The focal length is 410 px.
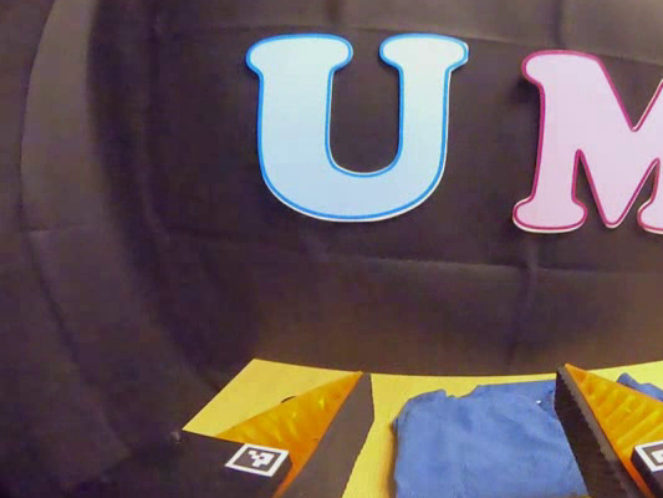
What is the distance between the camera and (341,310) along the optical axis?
24.43 inches

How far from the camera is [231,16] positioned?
509 mm

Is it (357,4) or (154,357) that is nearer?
(357,4)

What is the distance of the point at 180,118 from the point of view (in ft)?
1.910

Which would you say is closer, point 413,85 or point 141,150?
point 413,85

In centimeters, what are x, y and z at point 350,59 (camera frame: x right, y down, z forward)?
(1.1, -28.7, 48.3)

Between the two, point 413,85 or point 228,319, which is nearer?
point 413,85

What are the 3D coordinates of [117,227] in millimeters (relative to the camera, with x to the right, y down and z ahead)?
(-401, -29, 657)

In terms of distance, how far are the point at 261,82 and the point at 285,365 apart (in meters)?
0.536

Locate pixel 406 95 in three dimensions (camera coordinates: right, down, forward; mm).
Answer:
(89, -227, 476)

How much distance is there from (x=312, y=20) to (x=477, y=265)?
0.470 m

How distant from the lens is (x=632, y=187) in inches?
17.36

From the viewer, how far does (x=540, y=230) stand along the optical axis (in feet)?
1.649

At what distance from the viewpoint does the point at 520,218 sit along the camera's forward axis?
0.504 meters

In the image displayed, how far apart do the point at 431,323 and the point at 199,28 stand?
0.648m

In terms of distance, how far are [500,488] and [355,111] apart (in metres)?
0.555

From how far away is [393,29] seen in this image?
458 mm

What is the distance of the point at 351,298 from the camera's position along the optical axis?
608 millimetres

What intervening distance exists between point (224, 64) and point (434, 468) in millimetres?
677

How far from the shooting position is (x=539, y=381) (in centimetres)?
57.9

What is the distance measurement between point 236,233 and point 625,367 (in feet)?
2.359
